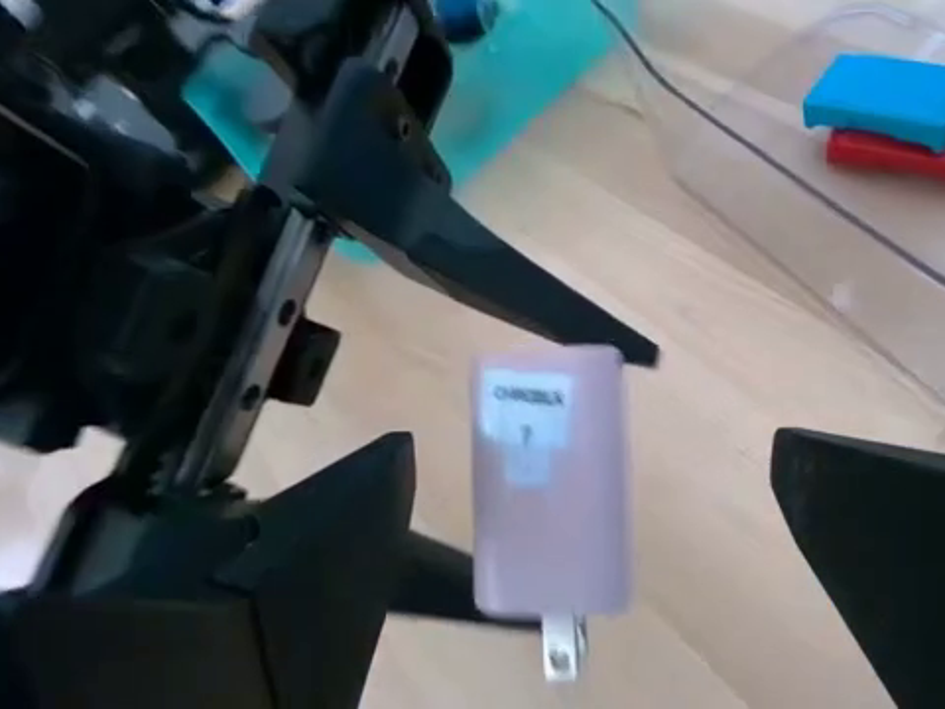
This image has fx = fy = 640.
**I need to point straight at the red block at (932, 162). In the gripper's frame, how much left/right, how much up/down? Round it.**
Move the gripper 16 centimeters right and 4 centimeters up.

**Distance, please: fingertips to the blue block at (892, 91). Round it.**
Distance is 25 centimeters.

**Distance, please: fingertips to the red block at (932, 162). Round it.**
Distance is 25 centimeters.

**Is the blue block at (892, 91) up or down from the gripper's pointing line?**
Go up.

